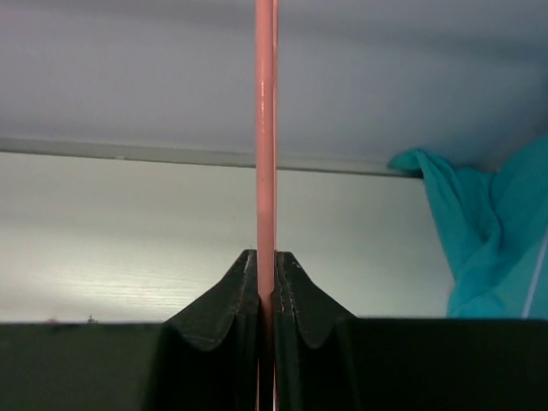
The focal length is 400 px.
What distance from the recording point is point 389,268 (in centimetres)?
59.3

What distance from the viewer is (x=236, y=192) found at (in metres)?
0.631

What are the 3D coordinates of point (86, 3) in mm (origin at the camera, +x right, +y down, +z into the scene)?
(-207, -224, 431)

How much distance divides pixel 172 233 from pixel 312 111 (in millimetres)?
275

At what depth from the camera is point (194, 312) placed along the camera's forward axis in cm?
8.5

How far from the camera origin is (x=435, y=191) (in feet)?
2.099

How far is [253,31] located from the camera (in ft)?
1.505

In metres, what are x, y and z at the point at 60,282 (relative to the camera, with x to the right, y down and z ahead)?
(-0.300, 0.108, 0.551)

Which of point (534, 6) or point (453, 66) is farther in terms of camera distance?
point (453, 66)

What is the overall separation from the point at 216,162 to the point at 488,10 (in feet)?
1.396

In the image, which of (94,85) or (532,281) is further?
(94,85)

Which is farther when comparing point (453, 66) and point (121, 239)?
point (121, 239)

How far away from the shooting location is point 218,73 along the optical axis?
1.704 feet

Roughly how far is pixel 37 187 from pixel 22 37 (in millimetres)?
232

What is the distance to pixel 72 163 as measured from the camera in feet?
2.082

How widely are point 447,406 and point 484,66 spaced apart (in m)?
0.560

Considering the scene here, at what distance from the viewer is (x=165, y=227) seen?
59.7 centimetres

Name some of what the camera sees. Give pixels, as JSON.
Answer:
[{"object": "hanger", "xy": [266, 114]}]
